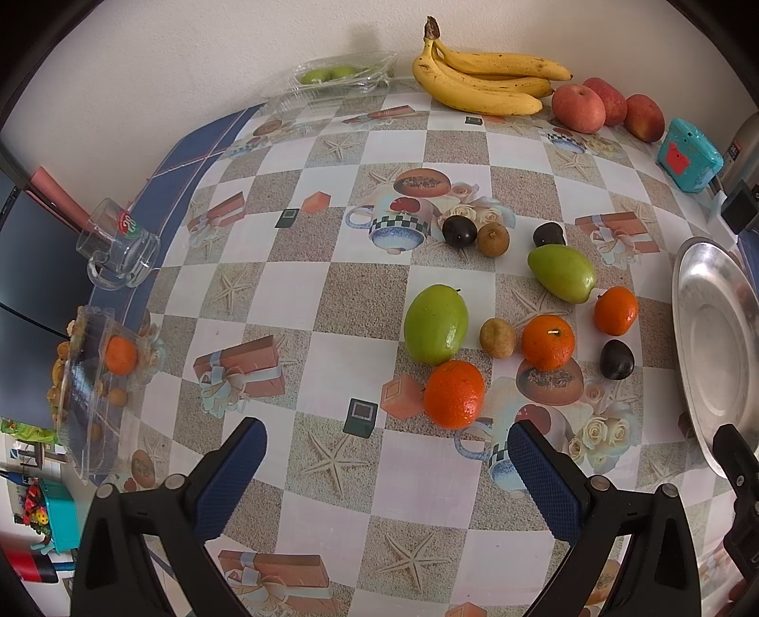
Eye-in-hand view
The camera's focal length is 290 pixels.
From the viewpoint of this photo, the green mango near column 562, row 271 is 16.6 cm away.
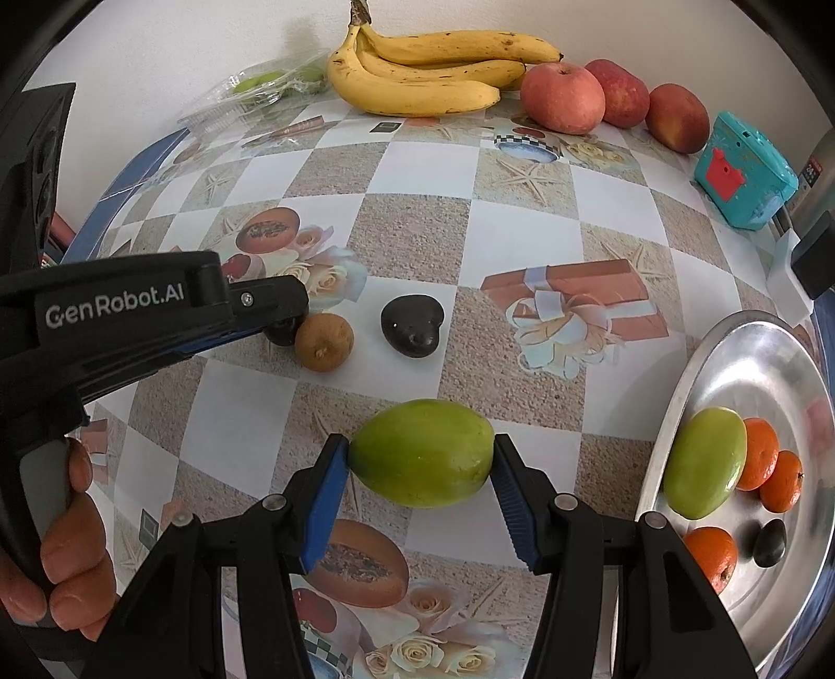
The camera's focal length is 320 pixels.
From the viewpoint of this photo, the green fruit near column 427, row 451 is 9.7 cm away.
